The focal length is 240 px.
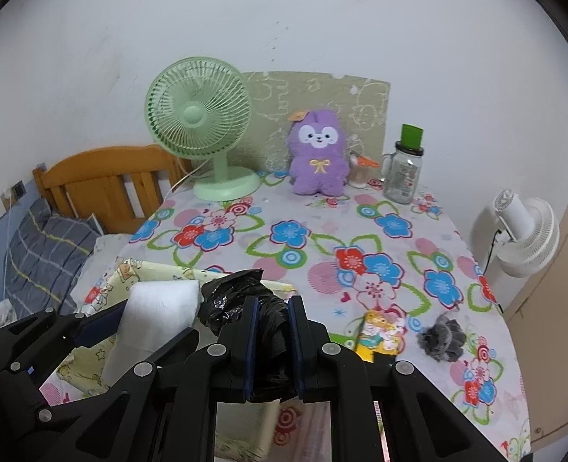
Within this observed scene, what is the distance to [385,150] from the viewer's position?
0.610 metres

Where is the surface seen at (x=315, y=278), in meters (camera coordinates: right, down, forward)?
(0.047, 0.070, 0.351)

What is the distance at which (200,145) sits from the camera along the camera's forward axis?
1.418 ft

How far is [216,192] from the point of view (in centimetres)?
54.4

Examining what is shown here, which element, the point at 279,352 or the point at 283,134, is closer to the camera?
the point at 279,352

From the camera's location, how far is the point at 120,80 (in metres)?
0.512

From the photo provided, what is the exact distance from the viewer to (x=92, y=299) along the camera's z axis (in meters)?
0.294

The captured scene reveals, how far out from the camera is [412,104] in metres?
0.517

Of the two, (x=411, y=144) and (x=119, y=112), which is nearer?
(x=411, y=144)

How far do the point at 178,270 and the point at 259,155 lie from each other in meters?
0.511

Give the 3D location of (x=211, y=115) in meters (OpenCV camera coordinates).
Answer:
(-0.133, -0.216, 0.393)

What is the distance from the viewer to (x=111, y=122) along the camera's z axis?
1.961ft

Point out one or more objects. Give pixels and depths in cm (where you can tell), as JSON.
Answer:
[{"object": "white fan", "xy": [525, 233]}, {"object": "crumpled black plastic bag", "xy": [235, 296], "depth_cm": 13.5}, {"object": "yellow picture card", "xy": [378, 331], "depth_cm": 24.7}]

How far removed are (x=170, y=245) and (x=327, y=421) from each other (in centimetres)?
38.5

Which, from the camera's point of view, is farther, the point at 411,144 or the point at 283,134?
the point at 283,134

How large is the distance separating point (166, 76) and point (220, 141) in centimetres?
17.8

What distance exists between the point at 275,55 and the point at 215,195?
398mm

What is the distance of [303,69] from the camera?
1.669 ft
